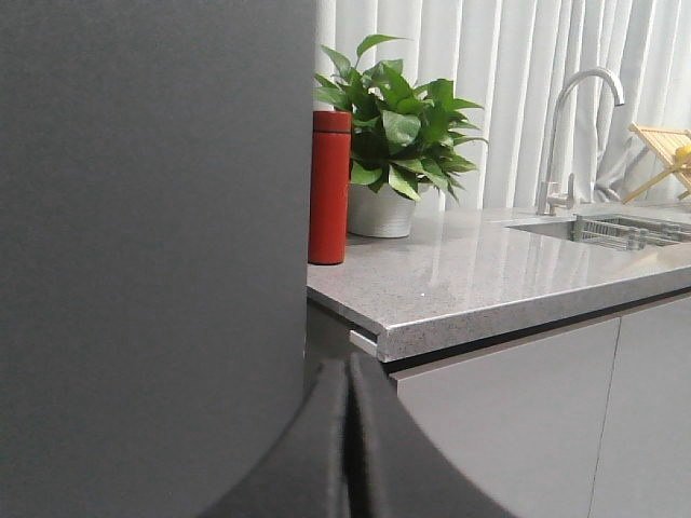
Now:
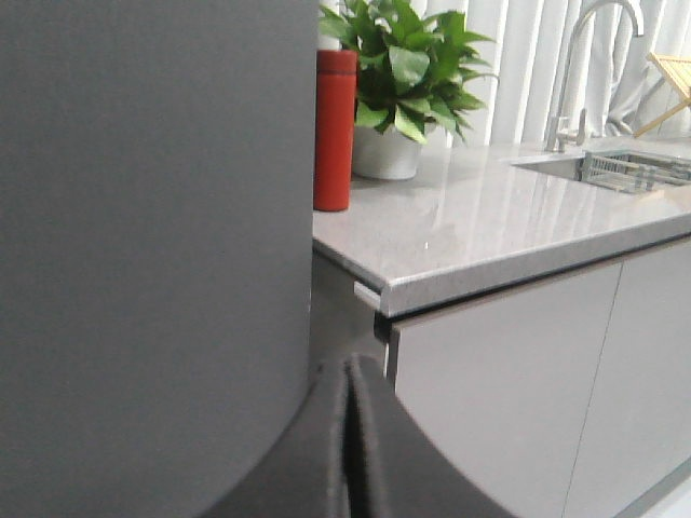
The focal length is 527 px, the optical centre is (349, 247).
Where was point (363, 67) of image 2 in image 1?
[357, 130]
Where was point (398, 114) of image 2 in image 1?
[392, 173]
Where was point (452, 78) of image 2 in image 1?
[443, 141]
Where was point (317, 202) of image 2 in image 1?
[312, 255]
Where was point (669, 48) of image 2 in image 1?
[650, 119]
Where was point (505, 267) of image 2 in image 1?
[503, 317]
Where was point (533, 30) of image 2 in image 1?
[519, 102]
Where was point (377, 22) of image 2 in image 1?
[370, 90]
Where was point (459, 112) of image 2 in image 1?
[451, 174]
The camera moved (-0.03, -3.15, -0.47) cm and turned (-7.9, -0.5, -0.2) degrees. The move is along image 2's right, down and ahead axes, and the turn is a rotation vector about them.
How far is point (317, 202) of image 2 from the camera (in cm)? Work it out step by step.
In image 1: (312, 255)
Lens distortion: small
With the camera's turn undone = (312, 255) rotated by (7.9, 0.5, 0.2) degrees = (316, 182)
Disparity in y = 182 - 202 = -20 px
Pixels from centre = 182 - 247 = -65 px
Depth = (focal length * move down - pixels from centre * move ahead) / disparity = (527 * (-3.15) - (-65) * (-0.47)) / (-20) = (-1660.05 - 30.55) / (-20) = -1690.6 / (-20) = 84.5 cm
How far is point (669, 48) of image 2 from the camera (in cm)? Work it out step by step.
In image 1: (650, 119)
Lens distortion: small
With the camera's turn undone = (650, 119) rotated by (7.9, 0.5, 0.2) degrees = (670, 39)
Disparity in y = 39 - 48 = -9 px, too small to triangulate
Depth by eye ~ 193.0 cm
